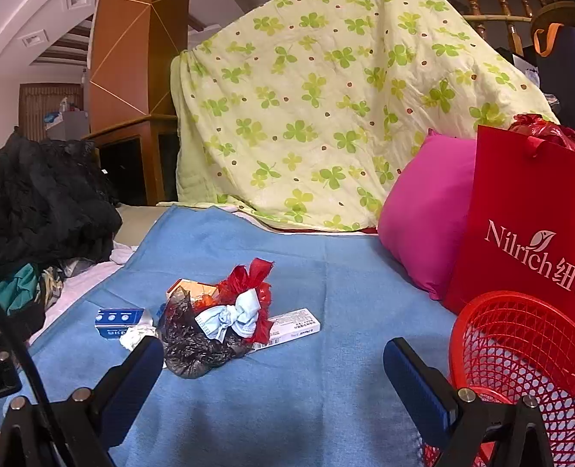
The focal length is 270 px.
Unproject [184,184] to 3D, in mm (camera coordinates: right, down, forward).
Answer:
(-473, -234, 1152)

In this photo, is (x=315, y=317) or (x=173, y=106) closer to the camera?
(x=315, y=317)

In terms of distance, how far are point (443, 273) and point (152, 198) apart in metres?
1.074

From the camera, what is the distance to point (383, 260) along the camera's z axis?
0.629 m

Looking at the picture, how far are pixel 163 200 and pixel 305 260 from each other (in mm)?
762

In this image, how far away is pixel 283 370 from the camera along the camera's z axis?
30.8cm

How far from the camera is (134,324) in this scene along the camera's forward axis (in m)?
0.321

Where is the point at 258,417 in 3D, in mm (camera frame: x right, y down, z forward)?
(-30, 203, 240)

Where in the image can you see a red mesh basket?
[534,383]

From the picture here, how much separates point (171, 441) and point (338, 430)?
0.183 m

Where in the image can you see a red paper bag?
(539,224)

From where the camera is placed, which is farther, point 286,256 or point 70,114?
point 70,114

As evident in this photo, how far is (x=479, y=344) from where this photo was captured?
0.224 meters

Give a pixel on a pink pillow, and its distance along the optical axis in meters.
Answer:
(427, 215), 0.487 meters

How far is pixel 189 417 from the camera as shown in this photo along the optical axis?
234mm

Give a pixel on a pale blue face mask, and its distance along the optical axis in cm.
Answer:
[231, 319], 30.6 cm

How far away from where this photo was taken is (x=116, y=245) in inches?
28.81

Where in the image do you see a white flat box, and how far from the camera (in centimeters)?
(293, 328), 35.9 centimeters

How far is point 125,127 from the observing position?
2.988 ft

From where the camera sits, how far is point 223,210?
0.785 m

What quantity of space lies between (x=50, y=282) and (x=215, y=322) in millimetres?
529

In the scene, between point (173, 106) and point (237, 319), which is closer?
point (237, 319)
